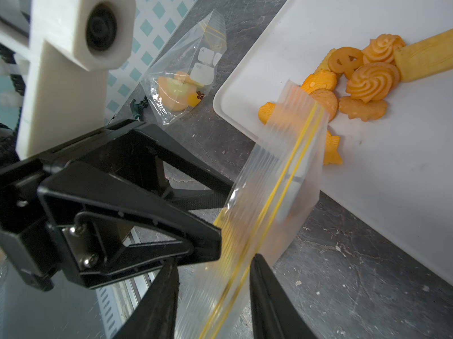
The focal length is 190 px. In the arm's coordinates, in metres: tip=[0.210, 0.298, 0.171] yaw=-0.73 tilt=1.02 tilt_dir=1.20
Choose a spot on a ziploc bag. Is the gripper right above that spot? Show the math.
Ziploc bag: pixel (177, 81)
Where the gripper would land: (212, 272)
Error right in the picture ≈ -0.119 m
Error up in the picture ≈ 0.271 m
Picture right, in the arm's axes = (cos(yaw), sin(yaw)) = (cos(-0.73), sin(-0.73)) = (0.745, -0.667)
Picture up, in the arm's axes = (-sin(yaw), cos(yaw)) = (0.667, 0.745)
Move = error right × picture right + error up × picture up = -0.119 × (0.745, -0.667) + 0.271 × (0.667, 0.745) = (0.092, 0.281) m
New position = tip + move = (0.210, 0.298) + (0.092, 0.281) = (0.302, 0.579) m
Distance to move = √(0.092² + 0.281²) = 0.296 m
Lined up (within 0.02 m)? 0.296 ≥ 0.02, so no
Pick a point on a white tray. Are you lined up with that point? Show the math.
White tray: pixel (409, 180)
Where the gripper would land: (212, 272)
Error right in the picture ≈ 0.135 m
Error up in the picture ≈ 0.074 m
Picture right, in the arm's axes = (cos(yaw), sin(yaw)) = (cos(-0.73), sin(-0.73)) = (0.745, -0.667)
Picture up, in the arm's axes = (-sin(yaw), cos(yaw)) = (0.667, 0.745)
Move = error right × picture right + error up × picture up = 0.135 × (0.745, -0.667) + 0.074 × (0.667, 0.745) = (0.150, -0.035) m
New position = tip + move = (0.210, 0.298) + (0.150, -0.035) = (0.360, 0.263) m
Distance to move = √(0.150² + (-0.035)²) = 0.154 m
Lined up (within 0.02 m)? 0.154 ≥ 0.02, so no
